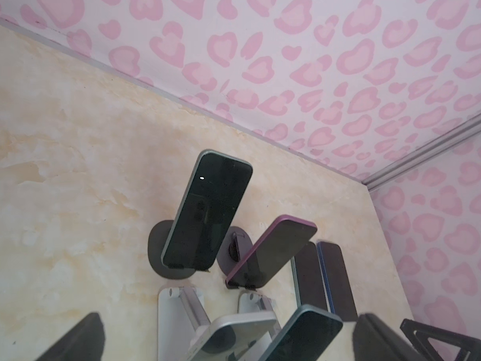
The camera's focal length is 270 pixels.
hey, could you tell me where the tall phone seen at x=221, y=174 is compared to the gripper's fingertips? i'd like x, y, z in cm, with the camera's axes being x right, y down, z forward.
(-0.8, -5.4, 20.7)
